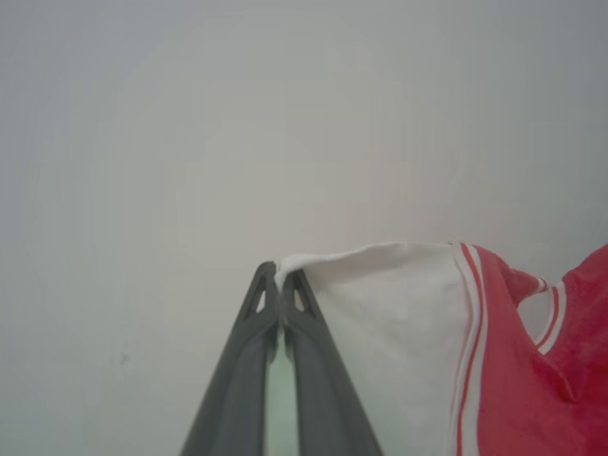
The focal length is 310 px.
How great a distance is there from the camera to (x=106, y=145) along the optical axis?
0.942ft

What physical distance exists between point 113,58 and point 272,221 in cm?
22.6

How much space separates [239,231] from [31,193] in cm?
20.4

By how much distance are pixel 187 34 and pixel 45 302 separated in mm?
286

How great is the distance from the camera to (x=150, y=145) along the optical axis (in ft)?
0.969

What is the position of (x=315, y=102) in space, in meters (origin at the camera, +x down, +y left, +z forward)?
(-0.131, -0.011, 0.325)

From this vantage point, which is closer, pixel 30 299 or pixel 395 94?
pixel 30 299

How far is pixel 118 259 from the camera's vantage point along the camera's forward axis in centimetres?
25.3

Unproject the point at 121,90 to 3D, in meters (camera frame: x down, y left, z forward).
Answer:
(-0.135, 0.179, 0.289)

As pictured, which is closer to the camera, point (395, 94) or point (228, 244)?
point (228, 244)

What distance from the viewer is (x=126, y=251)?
255mm

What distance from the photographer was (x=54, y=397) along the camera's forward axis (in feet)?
0.861

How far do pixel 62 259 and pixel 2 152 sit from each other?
0.405 feet

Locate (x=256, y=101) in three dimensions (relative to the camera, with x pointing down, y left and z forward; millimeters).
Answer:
(-129, 49, 313)

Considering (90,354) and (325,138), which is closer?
(90,354)

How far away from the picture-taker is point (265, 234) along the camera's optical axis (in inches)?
10.64

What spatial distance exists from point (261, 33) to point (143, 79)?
0.129 m

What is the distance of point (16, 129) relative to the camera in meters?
0.268

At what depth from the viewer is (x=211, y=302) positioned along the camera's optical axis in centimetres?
27.1

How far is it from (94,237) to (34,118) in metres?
0.136

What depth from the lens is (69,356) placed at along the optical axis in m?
0.256
